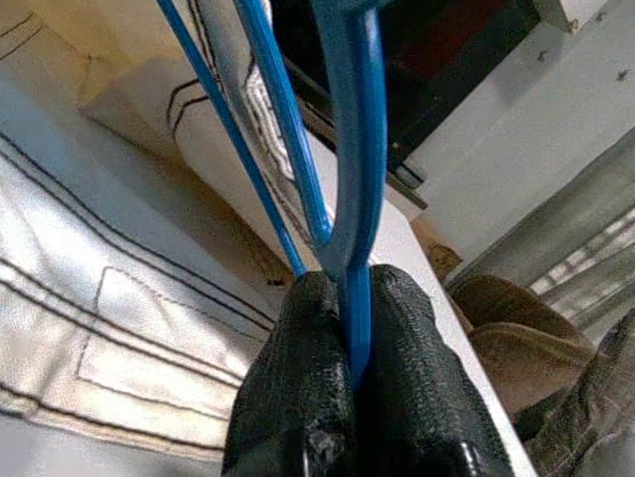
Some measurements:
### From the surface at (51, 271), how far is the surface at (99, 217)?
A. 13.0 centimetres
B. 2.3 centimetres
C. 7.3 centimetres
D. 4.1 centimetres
D.

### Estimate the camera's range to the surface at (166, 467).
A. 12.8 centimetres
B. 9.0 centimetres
A.

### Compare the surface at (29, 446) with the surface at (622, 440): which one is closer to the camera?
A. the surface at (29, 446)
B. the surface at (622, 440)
A.

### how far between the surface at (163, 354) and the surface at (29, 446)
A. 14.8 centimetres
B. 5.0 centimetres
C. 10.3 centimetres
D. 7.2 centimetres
B.

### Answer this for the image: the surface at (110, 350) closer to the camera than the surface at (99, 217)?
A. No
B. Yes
B.

